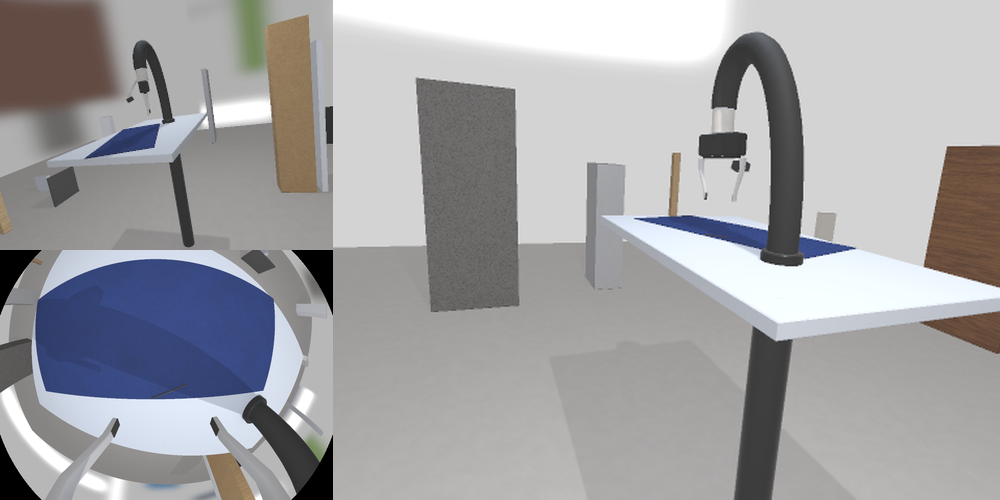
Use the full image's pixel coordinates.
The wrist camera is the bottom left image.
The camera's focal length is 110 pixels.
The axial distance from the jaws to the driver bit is 9.4 centimeters.
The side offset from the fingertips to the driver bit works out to 0.9 centimeters right.
